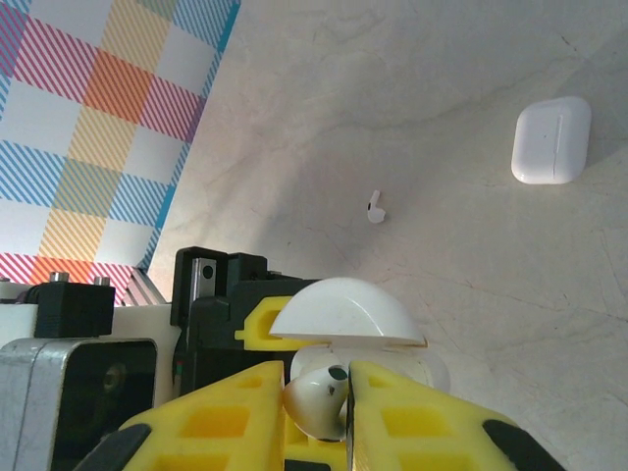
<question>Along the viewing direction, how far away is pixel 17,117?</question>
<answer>54.9 cm</answer>
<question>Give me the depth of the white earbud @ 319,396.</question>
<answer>8.6 cm</answer>
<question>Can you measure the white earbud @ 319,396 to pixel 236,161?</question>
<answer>50.5 cm</answer>
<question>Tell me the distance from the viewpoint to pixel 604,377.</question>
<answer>23.4 cm</answer>
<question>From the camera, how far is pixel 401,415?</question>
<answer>7.0 cm</answer>
